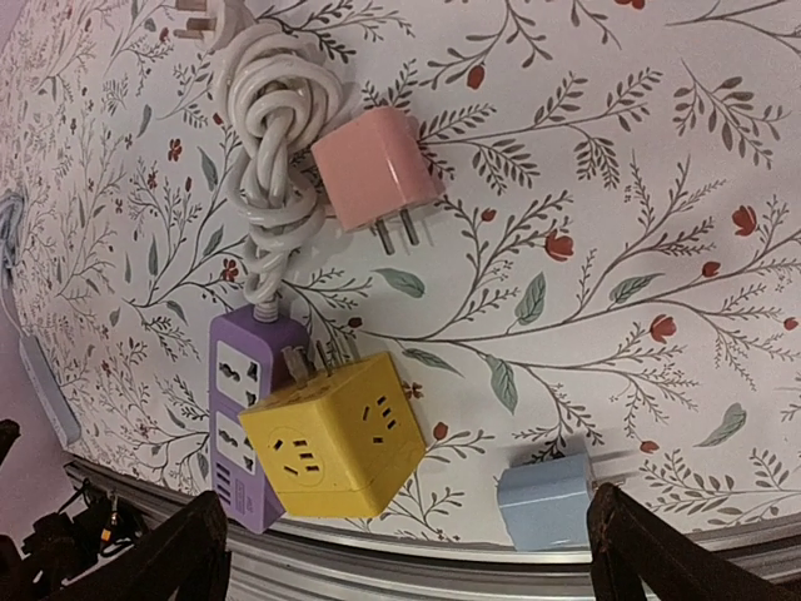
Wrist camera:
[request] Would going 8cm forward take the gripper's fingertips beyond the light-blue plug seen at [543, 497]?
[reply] Yes.
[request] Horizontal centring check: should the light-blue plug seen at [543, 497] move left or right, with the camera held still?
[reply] Left.
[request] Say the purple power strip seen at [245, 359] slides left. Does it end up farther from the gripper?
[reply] Yes.
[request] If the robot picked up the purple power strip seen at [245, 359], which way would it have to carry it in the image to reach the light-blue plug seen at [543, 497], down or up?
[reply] Down.
